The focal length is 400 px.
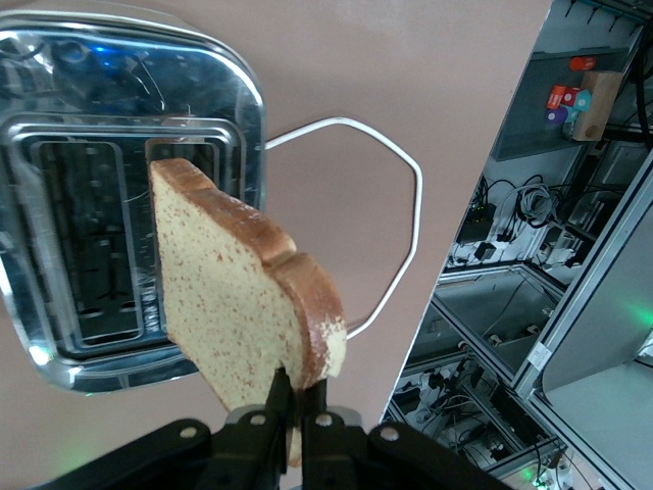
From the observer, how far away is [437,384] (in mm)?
2435

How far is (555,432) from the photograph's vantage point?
51.43 inches

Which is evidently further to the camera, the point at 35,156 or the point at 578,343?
the point at 578,343

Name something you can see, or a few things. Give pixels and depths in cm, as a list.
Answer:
- bread (230, 306): 17.4 cm

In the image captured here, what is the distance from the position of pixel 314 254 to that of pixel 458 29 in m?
0.330

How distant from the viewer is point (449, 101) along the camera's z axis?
20.11 inches

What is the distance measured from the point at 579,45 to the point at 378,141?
1.468m

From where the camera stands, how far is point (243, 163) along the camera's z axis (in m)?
0.244

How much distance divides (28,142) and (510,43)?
538 mm

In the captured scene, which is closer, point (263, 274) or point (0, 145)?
point (263, 274)

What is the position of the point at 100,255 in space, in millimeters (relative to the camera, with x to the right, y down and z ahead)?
(-140, 6, 240)

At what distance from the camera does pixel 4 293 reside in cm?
22.8

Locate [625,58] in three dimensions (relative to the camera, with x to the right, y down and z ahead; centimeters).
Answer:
(120.1, -76.1, 158.5)

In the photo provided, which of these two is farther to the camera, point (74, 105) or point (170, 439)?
point (74, 105)

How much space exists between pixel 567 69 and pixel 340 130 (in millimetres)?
1458

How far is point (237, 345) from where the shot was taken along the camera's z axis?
18.0 cm

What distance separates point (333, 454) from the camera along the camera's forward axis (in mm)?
96

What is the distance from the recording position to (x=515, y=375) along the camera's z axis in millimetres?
1316
